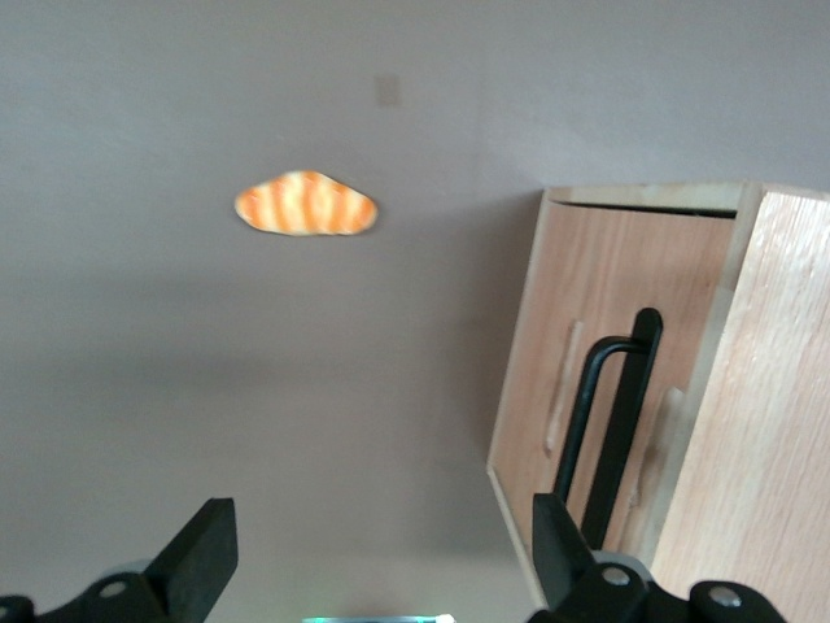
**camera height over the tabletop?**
547 mm

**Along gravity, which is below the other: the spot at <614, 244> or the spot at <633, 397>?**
The spot at <614, 244>

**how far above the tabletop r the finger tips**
401 mm

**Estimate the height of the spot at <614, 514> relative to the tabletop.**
277 mm

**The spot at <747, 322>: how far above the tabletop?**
331 mm

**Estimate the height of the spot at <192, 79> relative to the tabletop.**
0 mm

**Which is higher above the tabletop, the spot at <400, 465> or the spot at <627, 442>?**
The spot at <627, 442>

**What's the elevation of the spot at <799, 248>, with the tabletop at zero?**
330 mm

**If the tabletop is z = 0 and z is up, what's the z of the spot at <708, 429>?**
330 mm

